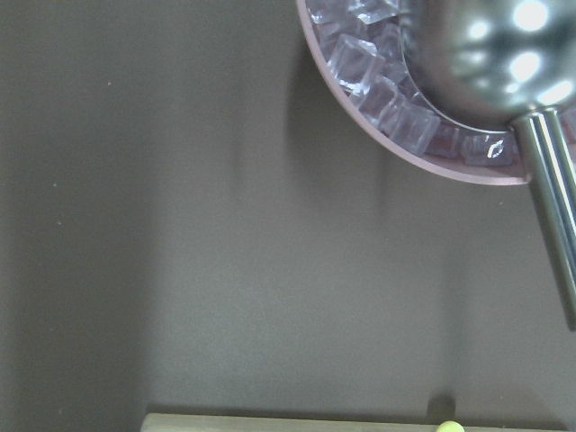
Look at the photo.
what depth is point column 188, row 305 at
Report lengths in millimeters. 291 mm.
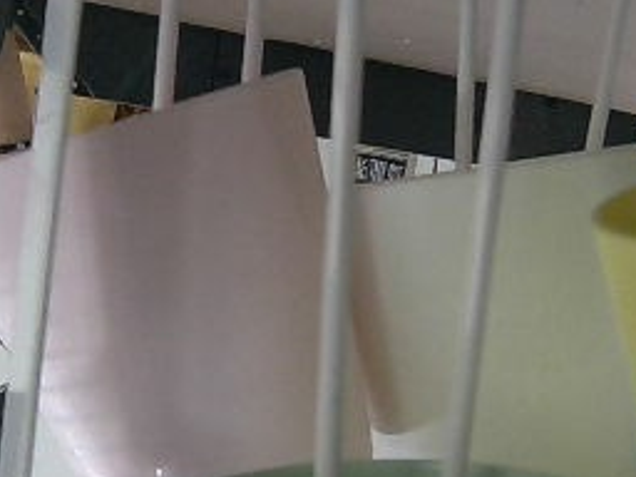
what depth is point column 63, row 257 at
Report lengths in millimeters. 190 mm.
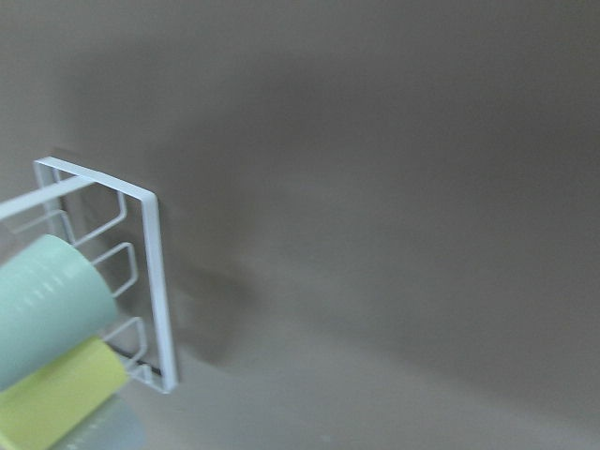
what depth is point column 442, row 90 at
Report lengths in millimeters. 224 mm.
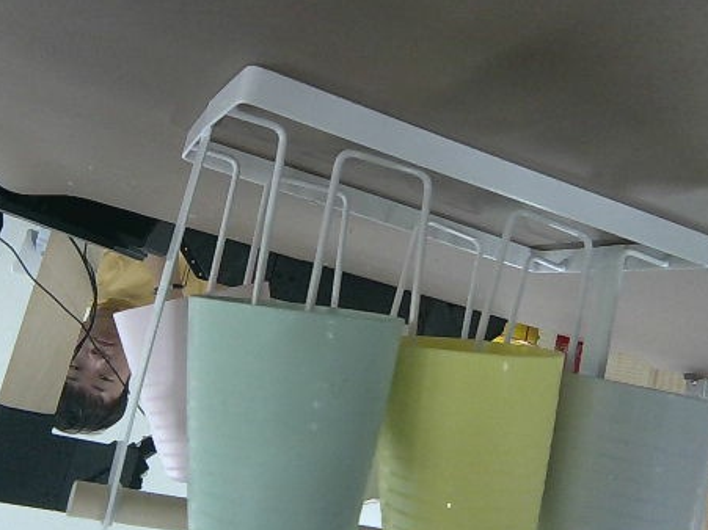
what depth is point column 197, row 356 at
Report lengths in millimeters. 240 mm.
